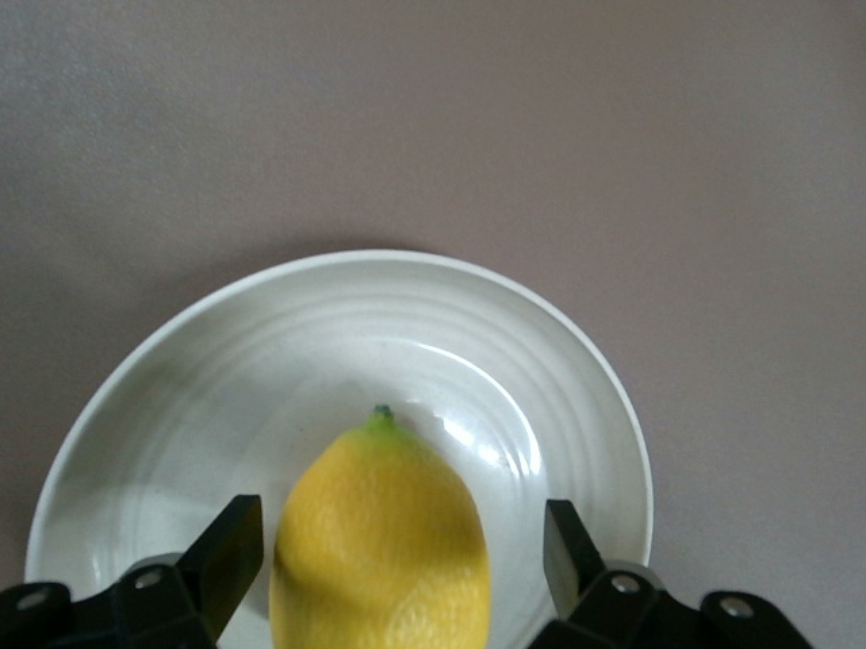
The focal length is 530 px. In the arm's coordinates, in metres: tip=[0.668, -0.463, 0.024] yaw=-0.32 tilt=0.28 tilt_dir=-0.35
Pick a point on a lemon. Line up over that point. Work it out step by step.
Lemon: at (380, 549)
Spot straight below the gripper: (404, 528)
Offset right in the image ≈ -0.012 m
Offset up in the image ≈ 0.011 m (measured in the arm's xy plane; from this camera angle, the point appears below the landing spot)
Image right, in the arm's axes = (cos(yaw), sin(yaw)) = (cos(-0.32), sin(-0.32)) = (0.949, -0.315)
Image up, in the arm's axes = (-sin(yaw), cos(yaw)) = (0.315, 0.949)
Move = offset right × image right + offset up × image up = -0.012 × (0.949, -0.315) + 0.011 × (0.315, 0.949) = (-0.008, 0.014) m
New position = tip + move = (0.668, -0.463) + (-0.008, 0.014) = (0.660, -0.449) m
Length of the move = √((-0.008)² + 0.014²) = 0.016 m
Lined up to begin with (within 0.02 m)? 0.016 < 0.02, so yes
